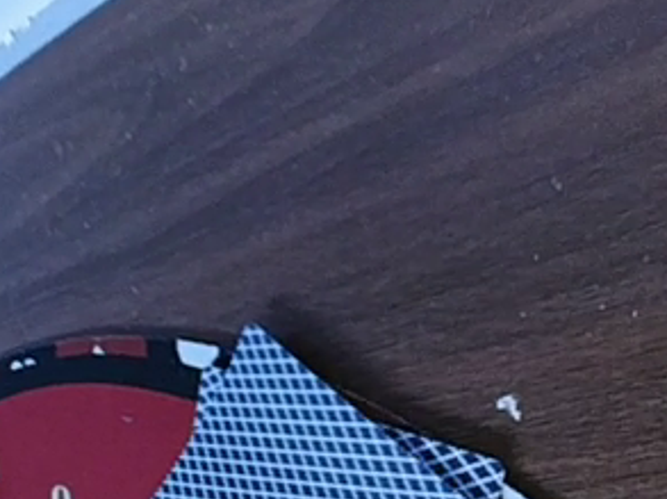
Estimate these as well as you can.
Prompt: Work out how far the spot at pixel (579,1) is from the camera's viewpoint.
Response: ~15.9 cm

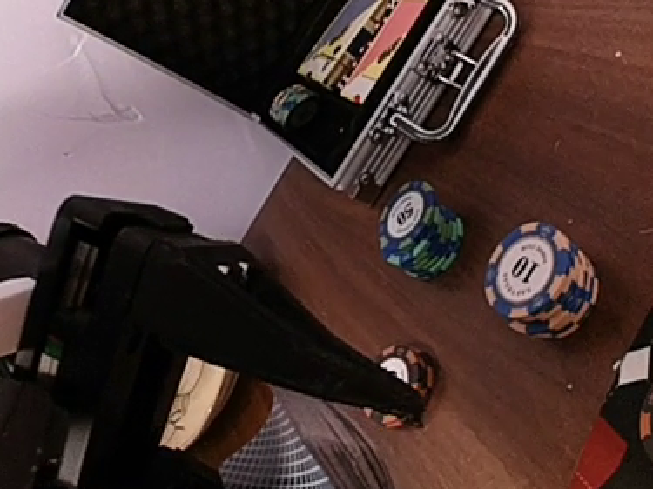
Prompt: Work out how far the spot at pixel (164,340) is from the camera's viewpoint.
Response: ~13.0 cm

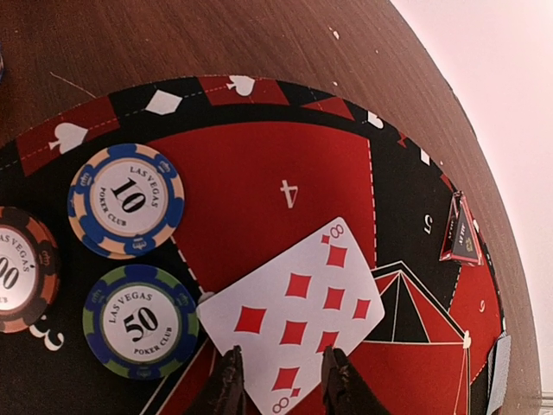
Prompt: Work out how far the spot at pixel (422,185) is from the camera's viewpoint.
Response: ~19.4 cm

